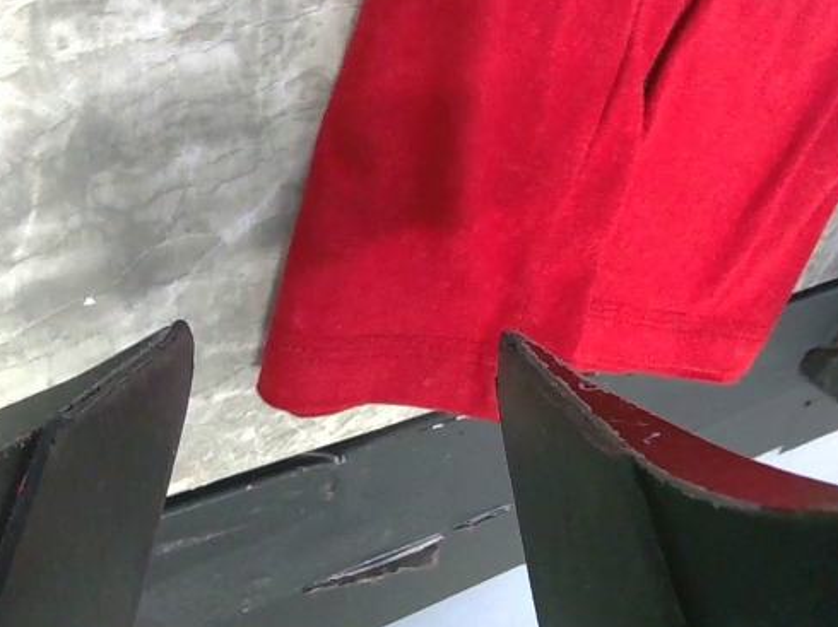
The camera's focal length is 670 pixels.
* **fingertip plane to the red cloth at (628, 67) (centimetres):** 8.6
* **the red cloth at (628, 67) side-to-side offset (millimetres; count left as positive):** -80
